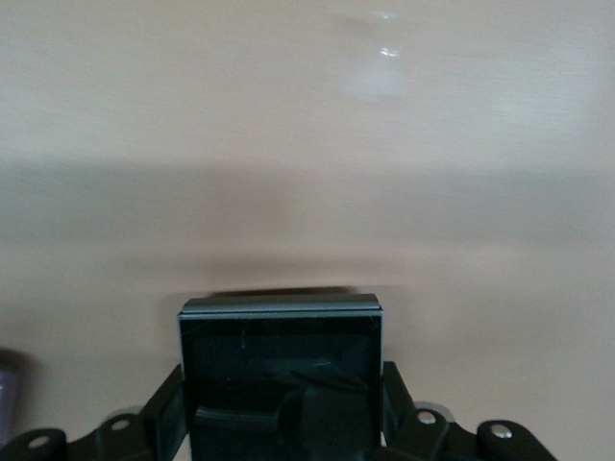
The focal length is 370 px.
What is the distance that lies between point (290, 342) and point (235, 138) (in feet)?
0.252

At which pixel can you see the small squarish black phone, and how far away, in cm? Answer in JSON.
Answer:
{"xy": [279, 341], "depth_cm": 13.4}

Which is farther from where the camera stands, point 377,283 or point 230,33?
point 377,283

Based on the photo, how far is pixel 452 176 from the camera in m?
0.147

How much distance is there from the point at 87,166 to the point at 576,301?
0.207 m

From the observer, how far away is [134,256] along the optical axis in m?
0.141

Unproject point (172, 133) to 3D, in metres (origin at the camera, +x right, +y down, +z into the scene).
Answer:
(-0.050, -0.037, 0.134)

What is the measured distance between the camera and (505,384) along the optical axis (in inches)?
6.61

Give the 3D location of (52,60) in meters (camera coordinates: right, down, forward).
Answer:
(-0.088, -0.059, 0.126)

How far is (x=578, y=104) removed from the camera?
0.480 ft

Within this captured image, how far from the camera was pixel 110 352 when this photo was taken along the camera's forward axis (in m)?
0.147

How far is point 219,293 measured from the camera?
0.483ft

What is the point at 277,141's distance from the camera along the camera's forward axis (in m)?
0.138

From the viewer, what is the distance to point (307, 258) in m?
0.148

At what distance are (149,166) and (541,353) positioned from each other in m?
0.184

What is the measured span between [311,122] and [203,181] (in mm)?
46

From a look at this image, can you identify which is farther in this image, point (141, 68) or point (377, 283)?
point (377, 283)

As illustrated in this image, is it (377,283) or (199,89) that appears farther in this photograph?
(377,283)
